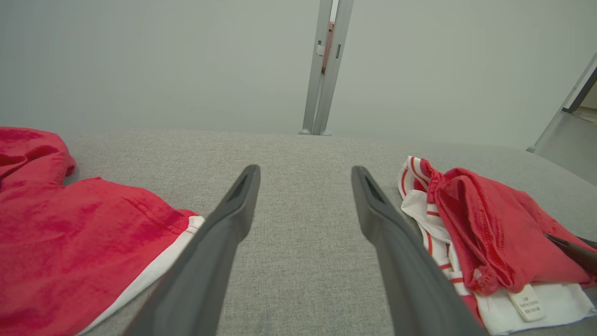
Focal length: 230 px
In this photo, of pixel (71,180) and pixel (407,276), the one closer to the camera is pixel (407,276).
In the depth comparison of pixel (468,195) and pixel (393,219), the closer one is pixel (393,219).
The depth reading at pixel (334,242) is 216 mm.
